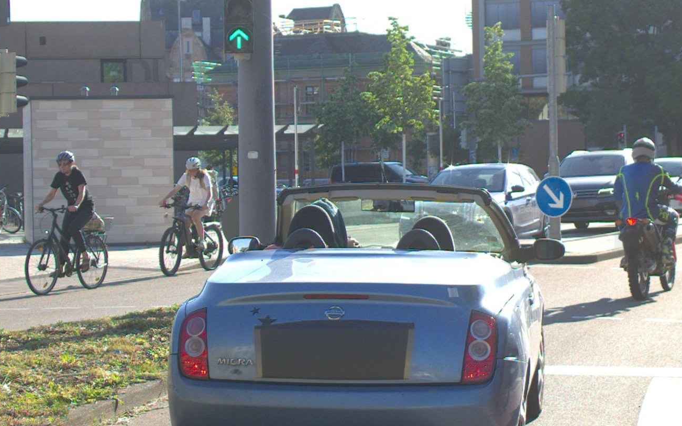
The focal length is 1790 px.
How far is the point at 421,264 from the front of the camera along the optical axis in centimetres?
830

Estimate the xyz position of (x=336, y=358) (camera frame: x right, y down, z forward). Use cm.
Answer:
(-2, 62, 775)

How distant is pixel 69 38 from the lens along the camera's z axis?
71.5 m

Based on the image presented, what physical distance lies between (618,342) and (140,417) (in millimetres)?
5773

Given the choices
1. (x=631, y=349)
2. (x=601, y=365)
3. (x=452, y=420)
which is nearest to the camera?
(x=452, y=420)

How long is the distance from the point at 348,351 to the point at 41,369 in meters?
4.63

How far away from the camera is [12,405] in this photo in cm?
1041

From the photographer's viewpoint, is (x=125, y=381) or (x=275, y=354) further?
(x=125, y=381)

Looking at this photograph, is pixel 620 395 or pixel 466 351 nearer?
pixel 466 351

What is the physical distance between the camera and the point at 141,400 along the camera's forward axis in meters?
10.9

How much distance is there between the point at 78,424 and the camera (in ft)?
31.8

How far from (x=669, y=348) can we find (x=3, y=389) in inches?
243

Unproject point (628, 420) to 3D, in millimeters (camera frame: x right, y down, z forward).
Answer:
(1730, 1239, 10829)

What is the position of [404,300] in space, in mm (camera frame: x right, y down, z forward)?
(275, 376, 7797)

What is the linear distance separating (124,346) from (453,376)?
580 centimetres

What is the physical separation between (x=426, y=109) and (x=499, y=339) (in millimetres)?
46643

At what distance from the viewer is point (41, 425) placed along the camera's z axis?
9621mm

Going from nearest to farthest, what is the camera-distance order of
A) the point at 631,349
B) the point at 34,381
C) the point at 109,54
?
the point at 34,381
the point at 631,349
the point at 109,54

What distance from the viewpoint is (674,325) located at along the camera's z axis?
16656mm

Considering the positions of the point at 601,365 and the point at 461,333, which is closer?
the point at 461,333

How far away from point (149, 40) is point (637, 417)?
62.6 meters

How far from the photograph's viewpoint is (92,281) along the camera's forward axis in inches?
986

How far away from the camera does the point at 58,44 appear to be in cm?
7145
